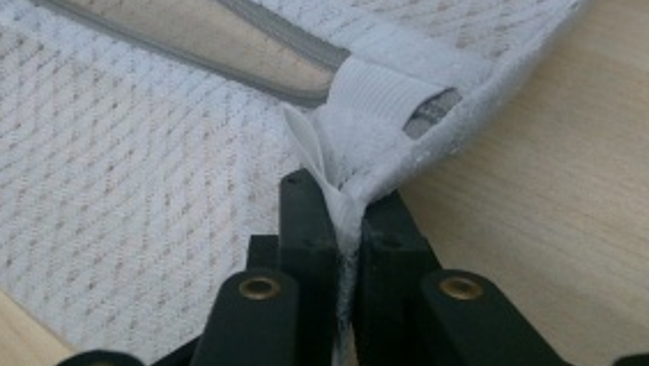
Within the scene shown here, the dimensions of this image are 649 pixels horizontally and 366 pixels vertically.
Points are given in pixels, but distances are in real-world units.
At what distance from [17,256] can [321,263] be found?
108 mm

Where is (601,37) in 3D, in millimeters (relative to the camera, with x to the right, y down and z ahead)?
(67, -35, 126)

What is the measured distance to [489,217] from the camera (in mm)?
117

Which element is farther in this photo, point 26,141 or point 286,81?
point 26,141

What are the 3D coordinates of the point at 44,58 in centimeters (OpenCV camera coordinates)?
(-9.1, -4.0, 15.5)

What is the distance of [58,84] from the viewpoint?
0.500 feet

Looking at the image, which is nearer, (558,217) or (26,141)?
(558,217)

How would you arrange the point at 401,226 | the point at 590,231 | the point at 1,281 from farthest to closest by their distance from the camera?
the point at 1,281 > the point at 590,231 > the point at 401,226

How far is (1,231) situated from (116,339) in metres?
0.057

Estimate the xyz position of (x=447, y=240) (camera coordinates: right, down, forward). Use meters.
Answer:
(0.028, 0.013, 0.117)

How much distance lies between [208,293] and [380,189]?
0.147 ft

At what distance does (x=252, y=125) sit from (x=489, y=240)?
6.1cm

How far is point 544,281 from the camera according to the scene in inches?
4.33

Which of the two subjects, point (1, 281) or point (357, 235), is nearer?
point (357, 235)

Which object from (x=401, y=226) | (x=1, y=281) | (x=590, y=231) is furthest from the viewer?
(x=1, y=281)

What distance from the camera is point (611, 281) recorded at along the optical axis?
4.26 inches

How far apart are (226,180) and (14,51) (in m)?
0.099

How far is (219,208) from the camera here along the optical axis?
0.381ft

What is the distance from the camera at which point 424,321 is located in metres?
0.069

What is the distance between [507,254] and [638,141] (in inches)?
1.53

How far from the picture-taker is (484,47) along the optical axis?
0.114 meters

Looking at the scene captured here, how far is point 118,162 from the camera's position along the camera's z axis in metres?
0.142

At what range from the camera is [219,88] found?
141mm
